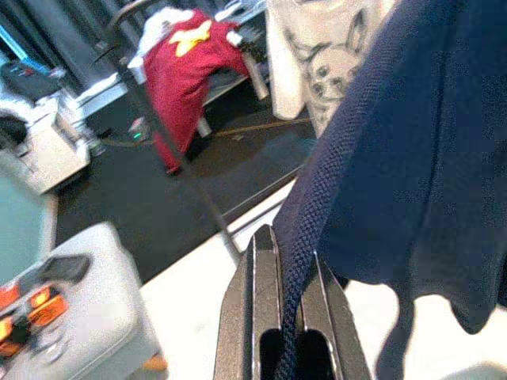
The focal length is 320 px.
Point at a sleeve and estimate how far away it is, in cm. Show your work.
Pixel: (287, 98)
Endpoints: (268, 61), (294, 59)
Size in the image = sqrt((294 - 268)^2 + (61 - 59)^2) = 26 px
Actual size: about 7.1 cm
Distance = focal length * actual size / size in the image = 320 * 7.1 / 26 = 87.4 cm
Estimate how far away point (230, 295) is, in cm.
7.5
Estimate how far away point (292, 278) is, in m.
0.07
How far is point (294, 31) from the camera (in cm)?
81.5
